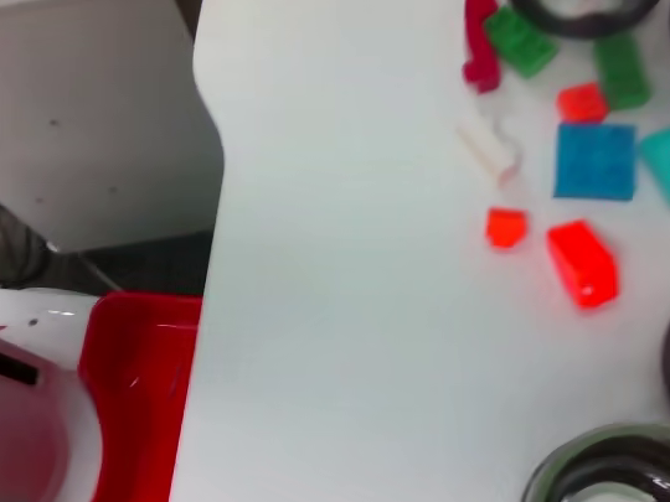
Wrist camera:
Can u tell how long the green block near (521, 44) is
Answer:
3.3 cm.
Would the blue block near (596, 151) go between two walls 2 cm apart? (yes/no)
Answer:
No.
